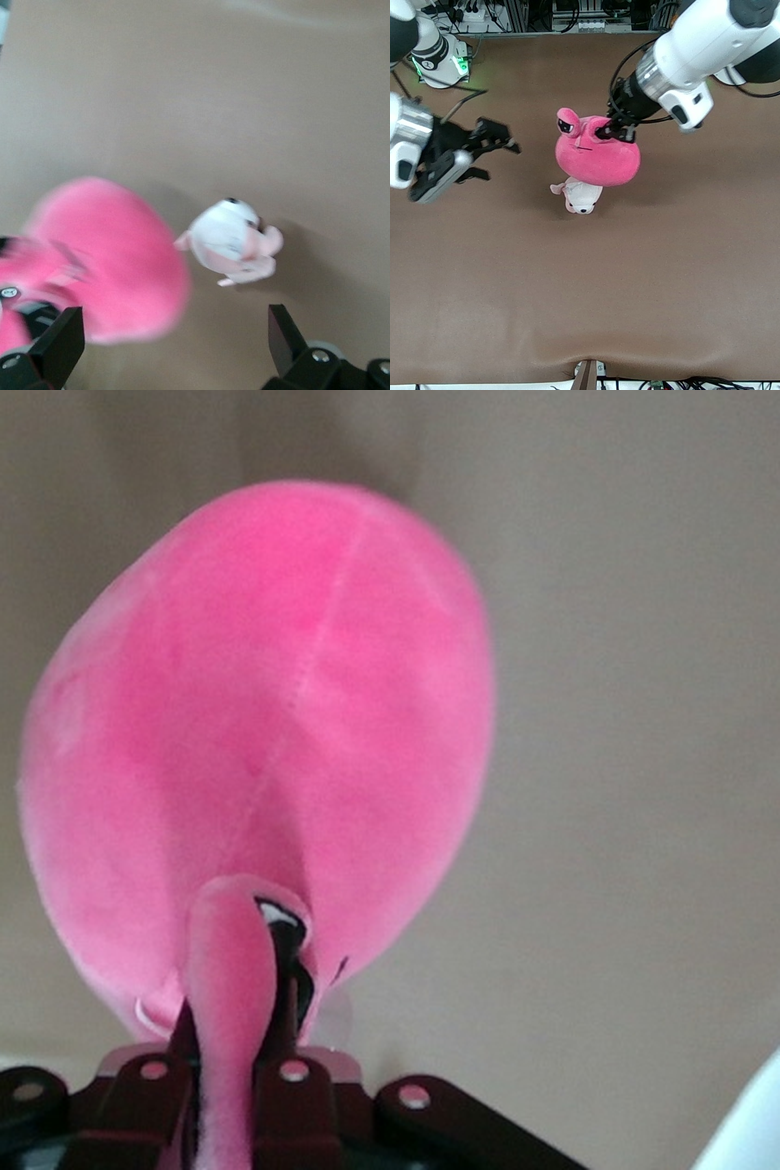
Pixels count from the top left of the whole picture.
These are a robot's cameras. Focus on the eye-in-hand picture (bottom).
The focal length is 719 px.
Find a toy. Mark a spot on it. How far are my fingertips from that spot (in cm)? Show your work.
Where the fingertips would meet: at (241, 1048), depth ≈ 16.4 cm
Toy: at (281, 732), depth ≈ 18.9 cm
Ahead = object depth - fingertip depth = 18.9 - 16.4 = 2.5 cm
Right of the fingertips ≈ 0.9 cm
Down from the fingertips ≈ -7.4 cm
Distance = sqrt(ahead^2 + right^2 + down^2) = sqrt(2.5^2 + 0.9^2 + (-7.4)^2) = 7.9 cm
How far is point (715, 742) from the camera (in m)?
0.56
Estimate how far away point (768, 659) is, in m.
0.52
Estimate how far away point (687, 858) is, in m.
0.64
